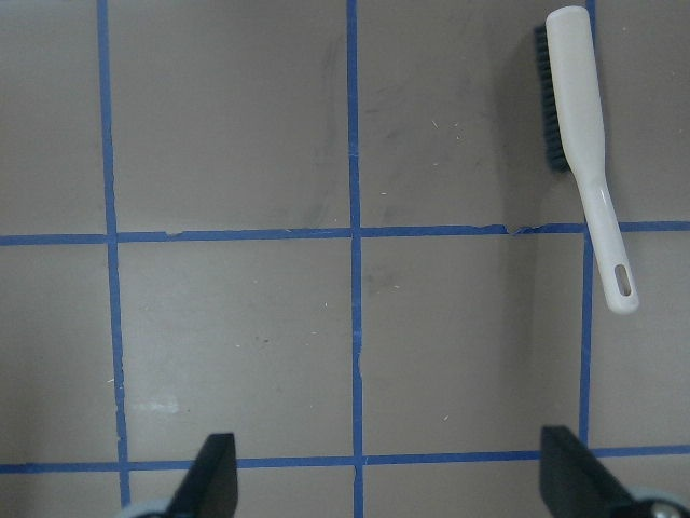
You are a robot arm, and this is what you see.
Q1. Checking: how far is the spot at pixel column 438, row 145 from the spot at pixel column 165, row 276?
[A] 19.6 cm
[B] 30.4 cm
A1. B

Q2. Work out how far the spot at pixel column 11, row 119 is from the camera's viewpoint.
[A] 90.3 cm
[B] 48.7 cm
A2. B

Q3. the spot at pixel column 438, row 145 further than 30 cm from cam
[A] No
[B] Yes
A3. B

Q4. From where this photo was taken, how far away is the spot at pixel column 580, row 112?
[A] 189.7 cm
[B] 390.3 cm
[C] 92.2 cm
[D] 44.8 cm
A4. D

